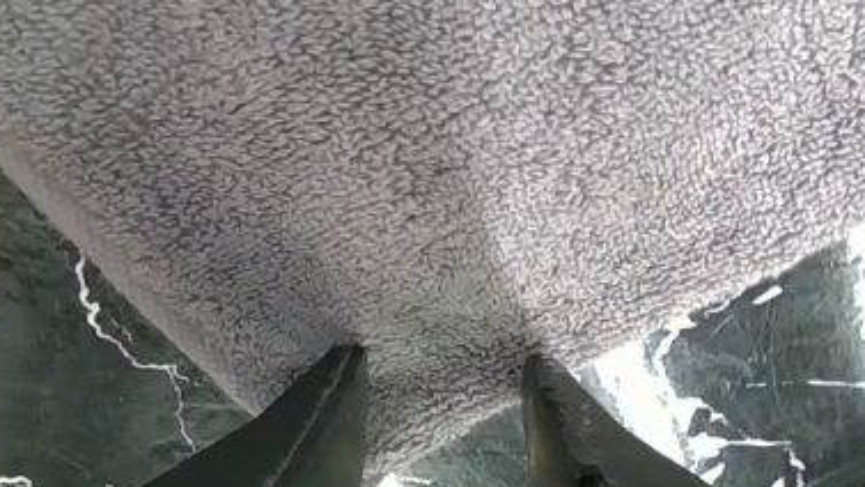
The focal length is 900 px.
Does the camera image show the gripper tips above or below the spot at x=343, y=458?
above
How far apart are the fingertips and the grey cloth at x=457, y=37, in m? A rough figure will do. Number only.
0.06
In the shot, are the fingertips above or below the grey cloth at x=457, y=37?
below
